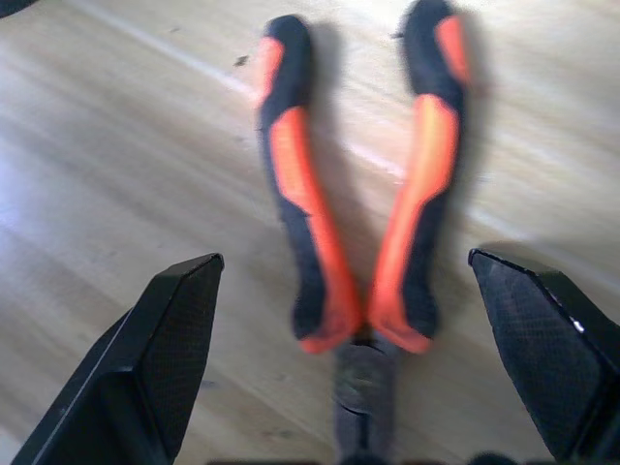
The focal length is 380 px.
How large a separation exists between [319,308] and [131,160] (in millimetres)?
80

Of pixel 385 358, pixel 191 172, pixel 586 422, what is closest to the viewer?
pixel 586 422

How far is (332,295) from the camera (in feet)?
0.32

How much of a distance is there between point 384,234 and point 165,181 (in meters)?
0.07

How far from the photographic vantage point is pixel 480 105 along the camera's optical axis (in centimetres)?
11.2

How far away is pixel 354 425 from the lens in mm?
99

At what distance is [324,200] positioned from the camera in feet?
0.38

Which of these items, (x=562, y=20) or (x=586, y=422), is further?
(x=562, y=20)

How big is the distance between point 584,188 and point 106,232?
14.5 centimetres

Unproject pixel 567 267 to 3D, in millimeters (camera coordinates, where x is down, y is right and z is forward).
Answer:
(10, 72, 104)

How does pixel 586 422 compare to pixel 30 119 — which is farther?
pixel 30 119

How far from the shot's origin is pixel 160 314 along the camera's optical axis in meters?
0.07

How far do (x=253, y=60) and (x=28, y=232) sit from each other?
9.5cm

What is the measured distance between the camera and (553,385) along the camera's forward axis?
0.07m

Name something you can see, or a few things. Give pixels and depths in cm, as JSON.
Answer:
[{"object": "pliers", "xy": [413, 206], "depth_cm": 9.9}]

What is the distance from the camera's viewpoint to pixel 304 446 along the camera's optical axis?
0.11m

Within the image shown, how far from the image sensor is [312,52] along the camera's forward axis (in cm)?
11.2

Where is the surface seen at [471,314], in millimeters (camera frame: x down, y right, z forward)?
(22, 46, 105)
